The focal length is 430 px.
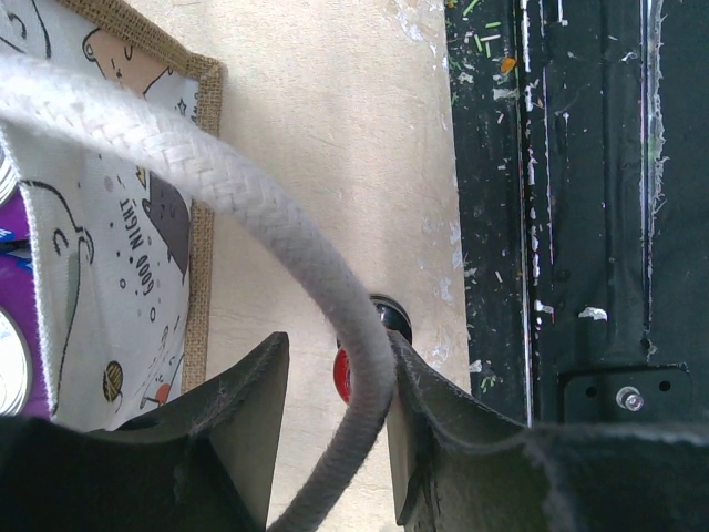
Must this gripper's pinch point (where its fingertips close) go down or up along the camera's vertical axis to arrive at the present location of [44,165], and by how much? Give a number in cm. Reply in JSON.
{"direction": "up", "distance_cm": 4.8}

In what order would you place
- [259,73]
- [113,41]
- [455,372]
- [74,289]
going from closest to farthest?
[74,289] < [113,41] < [259,73] < [455,372]

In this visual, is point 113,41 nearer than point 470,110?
Yes

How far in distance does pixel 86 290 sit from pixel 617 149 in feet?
0.814

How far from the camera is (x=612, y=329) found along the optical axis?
240 mm

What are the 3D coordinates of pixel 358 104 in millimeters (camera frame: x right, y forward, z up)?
(-1, 230, 88)

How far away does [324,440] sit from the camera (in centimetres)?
25.7

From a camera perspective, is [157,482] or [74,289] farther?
[74,289]

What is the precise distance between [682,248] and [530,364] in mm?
103

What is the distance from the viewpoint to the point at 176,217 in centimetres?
20.5

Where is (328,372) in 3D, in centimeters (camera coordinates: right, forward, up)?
(-1.8, 25.2, -6.0)

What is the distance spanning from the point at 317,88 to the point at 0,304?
0.170 m

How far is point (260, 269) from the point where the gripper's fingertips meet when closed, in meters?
0.109

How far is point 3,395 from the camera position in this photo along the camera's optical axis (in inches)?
5.24

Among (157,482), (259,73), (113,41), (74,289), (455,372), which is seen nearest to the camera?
(157,482)

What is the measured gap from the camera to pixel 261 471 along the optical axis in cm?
10.4

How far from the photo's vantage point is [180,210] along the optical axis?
0.688 ft

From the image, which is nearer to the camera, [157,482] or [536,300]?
[157,482]

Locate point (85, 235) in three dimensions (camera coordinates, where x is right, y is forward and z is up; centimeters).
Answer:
(-7.2, 11.3, 0.9)

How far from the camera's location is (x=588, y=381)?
24.2 centimetres

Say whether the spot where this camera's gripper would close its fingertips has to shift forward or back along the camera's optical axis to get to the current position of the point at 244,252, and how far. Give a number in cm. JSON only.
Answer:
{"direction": "forward", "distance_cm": 9.4}

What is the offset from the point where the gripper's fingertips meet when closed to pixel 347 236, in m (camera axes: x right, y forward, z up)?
(0.001, 0.092, 0.043)

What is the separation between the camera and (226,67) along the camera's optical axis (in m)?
0.228

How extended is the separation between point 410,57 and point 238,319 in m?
0.172

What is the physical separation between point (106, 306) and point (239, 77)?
0.505ft

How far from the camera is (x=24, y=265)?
14.4cm

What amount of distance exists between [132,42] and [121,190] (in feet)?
0.201
